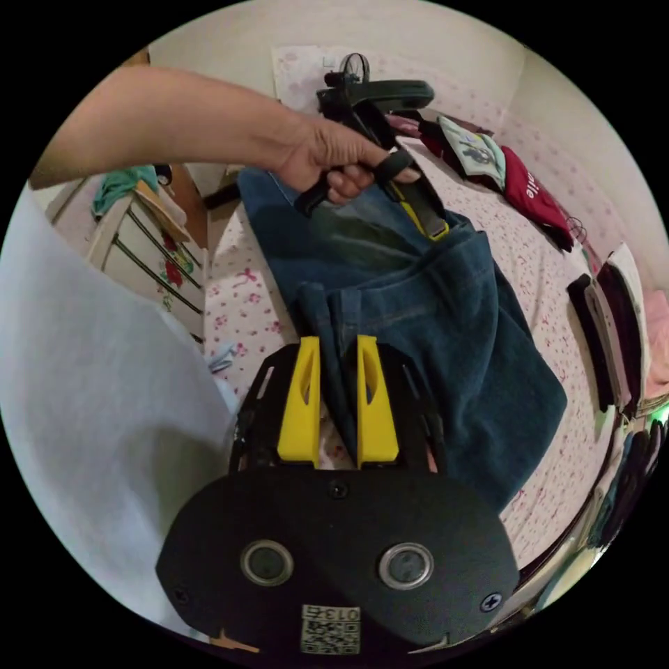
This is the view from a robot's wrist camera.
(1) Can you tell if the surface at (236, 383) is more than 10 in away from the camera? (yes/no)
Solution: no
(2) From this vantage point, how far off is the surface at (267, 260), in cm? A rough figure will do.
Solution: ~23 cm
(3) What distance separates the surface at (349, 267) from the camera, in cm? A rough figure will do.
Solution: ~23 cm
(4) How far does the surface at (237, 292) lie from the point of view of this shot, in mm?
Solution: ~229 mm
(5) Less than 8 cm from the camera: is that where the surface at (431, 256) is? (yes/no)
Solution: no
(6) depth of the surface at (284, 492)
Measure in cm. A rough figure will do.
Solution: ~4 cm
